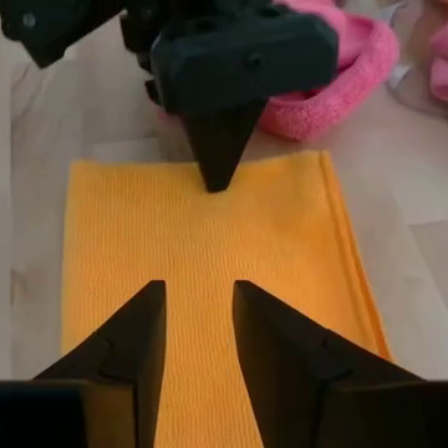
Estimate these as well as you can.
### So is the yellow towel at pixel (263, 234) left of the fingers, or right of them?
right

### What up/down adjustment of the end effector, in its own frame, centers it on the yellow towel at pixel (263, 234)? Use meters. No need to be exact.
down: 0.03

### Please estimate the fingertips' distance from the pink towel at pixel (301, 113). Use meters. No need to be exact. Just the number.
0.17

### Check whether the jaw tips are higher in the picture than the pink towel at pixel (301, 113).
no

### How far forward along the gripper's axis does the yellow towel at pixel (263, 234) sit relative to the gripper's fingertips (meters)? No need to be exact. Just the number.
0.12

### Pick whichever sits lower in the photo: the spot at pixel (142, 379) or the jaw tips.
the spot at pixel (142, 379)

